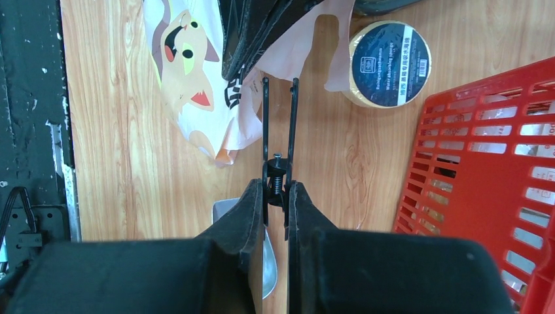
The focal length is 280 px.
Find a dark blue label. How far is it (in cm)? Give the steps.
Position in the image: (390, 58)
Edges: (391, 23), (391, 106)
Size in the image = 106 - 23 = 83 px
Actual size ≈ 9.4 cm
Distance from the camera = focal length * actual size / size in the image = 280 * 9.4 / 83 = 31.7 cm
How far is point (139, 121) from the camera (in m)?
0.35
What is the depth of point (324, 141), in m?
0.38
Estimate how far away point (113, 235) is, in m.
0.37
